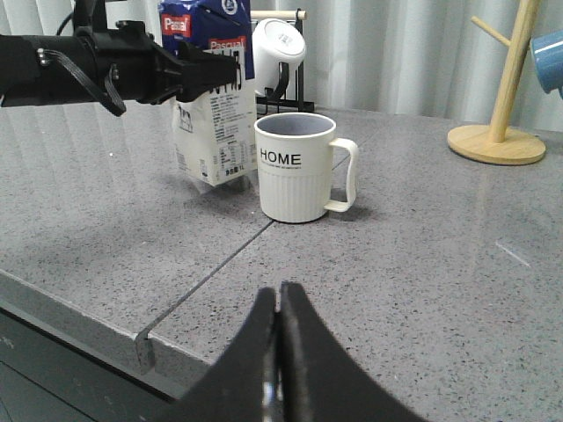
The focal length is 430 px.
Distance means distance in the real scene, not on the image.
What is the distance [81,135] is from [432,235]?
58.4cm

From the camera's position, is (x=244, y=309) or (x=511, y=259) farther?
(x=511, y=259)

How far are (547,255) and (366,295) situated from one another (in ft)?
0.578

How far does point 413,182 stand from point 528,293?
0.213m

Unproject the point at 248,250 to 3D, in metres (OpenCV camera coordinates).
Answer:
(-0.028, 0.046, 0.406)

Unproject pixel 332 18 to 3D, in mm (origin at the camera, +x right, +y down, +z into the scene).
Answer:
(97, -328, 782)

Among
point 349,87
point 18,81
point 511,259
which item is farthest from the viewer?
point 349,87

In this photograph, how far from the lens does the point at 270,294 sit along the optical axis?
108 millimetres

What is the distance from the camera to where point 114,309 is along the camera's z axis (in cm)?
33.9

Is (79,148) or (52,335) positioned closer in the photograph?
(52,335)

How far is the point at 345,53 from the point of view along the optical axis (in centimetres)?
78.9

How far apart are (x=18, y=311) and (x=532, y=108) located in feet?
2.542

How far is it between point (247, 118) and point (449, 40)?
454 mm

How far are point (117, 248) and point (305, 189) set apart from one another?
0.624ft

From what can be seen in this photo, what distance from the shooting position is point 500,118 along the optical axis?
0.590 m

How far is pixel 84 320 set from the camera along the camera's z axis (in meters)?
0.341

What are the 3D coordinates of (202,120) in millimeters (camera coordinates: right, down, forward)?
(-79, -83, 449)

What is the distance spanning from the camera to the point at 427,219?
1.474 feet

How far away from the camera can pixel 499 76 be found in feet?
2.311

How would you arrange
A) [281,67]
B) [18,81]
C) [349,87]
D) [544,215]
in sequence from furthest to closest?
[349,87] > [281,67] > [544,215] > [18,81]

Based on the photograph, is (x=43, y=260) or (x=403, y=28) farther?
(x=403, y=28)

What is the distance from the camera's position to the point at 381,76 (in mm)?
808

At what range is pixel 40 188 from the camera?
0.545 m
